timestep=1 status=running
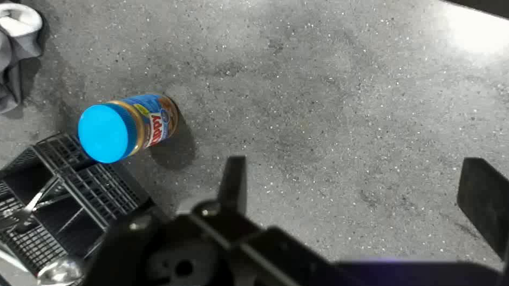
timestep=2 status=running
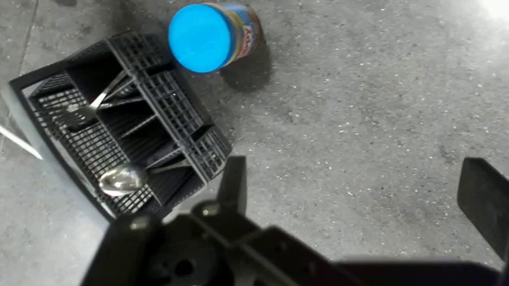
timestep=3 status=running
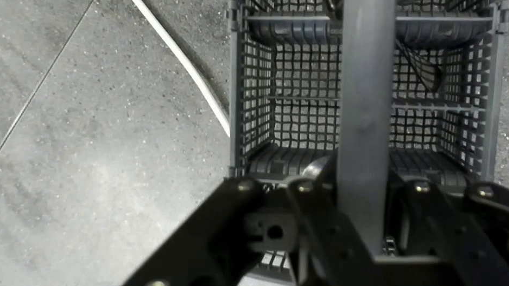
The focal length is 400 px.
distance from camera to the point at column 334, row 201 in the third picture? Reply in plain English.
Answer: The distance from the camera to the point at column 334, row 201 in the third picture comes out to 14 cm.
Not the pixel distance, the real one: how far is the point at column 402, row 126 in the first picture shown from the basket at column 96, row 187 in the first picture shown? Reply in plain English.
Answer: Measured point to point, the point at column 402, row 126 in the first picture shown and the basket at column 96, row 187 in the first picture shown are 43 cm apart.
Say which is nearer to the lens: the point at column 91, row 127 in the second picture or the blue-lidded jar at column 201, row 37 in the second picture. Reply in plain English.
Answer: Between the point at column 91, row 127 in the second picture and the blue-lidded jar at column 201, row 37 in the second picture, the one more in the foreground is the blue-lidded jar at column 201, row 37 in the second picture.
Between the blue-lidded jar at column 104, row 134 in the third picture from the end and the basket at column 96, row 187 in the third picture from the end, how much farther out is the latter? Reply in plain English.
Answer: The distance from the camera to the basket at column 96, row 187 in the third picture from the end minus the distance to the blue-lidded jar at column 104, row 134 in the third picture from the end comes out to 8 cm.
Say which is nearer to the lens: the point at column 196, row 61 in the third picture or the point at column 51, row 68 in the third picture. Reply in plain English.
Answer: Measured from the camera, the closer of the point at column 196, row 61 in the third picture and the point at column 51, row 68 in the third picture is the point at column 196, row 61 in the third picture.
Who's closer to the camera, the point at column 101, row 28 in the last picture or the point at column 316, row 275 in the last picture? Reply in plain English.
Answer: The nearer to the camera, of the point at column 101, row 28 in the last picture and the point at column 316, row 275 in the last picture, is the point at column 316, row 275 in the last picture.
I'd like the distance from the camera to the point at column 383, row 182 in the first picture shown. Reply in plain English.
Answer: In camera coordinates, the point at column 383, row 182 in the first picture shown has a depth of 54 cm.
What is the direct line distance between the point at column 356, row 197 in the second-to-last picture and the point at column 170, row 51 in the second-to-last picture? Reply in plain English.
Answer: Straight-line distance, the point at column 356, row 197 in the second-to-last picture to the point at column 170, row 51 in the second-to-last picture: 35 cm.
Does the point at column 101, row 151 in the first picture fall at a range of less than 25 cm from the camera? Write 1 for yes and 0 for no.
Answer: 0
